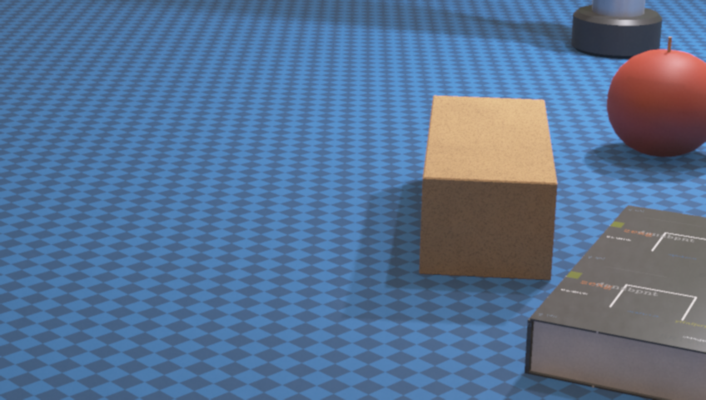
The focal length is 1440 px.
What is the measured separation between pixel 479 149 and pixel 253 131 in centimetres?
26.7

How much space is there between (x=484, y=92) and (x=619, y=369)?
53.2 cm

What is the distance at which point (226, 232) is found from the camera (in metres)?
0.840

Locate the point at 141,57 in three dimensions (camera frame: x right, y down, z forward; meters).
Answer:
(-0.183, -0.124, 1.249)

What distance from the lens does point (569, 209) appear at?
889mm

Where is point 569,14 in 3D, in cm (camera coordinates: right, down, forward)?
(21.8, -18.7, 145.6)

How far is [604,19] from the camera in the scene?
126.7cm

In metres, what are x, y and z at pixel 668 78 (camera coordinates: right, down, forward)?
(0.210, -0.081, 0.959)

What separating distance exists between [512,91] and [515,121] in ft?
0.962

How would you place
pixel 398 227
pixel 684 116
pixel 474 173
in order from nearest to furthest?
pixel 474 173 → pixel 398 227 → pixel 684 116

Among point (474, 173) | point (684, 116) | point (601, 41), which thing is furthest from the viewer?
point (601, 41)

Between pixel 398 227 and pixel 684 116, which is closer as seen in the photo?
pixel 398 227

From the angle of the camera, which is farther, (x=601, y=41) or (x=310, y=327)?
(x=601, y=41)

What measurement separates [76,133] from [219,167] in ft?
0.426

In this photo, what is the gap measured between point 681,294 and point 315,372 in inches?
7.06

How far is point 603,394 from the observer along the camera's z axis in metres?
0.650

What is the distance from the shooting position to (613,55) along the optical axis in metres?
1.271

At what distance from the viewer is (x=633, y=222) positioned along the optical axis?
78.6cm

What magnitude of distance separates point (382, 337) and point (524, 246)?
0.112m

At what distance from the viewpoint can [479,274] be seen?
78.0 centimetres

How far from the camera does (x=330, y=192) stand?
91.1 centimetres

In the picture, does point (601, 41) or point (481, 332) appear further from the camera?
point (601, 41)

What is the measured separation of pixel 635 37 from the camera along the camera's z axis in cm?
126.6
